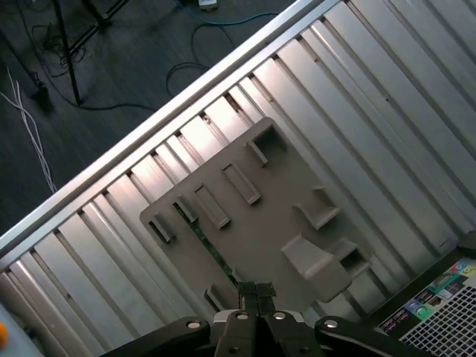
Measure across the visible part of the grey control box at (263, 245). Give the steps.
True size ≈ 21.6 cm
Endpoints: (202, 165), (309, 304)
Size in the image = √((309 - 202)² + (304 - 165)²) = 175 px
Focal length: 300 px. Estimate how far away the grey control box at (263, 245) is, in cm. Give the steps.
Depth = focal length × true size / size in the image = 300 × 21.6 / 175 = 37.0 cm
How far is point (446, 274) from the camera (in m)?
0.336
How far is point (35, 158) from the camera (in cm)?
120.5
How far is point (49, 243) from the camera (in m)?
0.371
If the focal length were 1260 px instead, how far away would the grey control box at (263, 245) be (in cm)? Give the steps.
Depth = focal length × true size / size in the image = 1260 × 21.6 / 175 = 155.5 cm
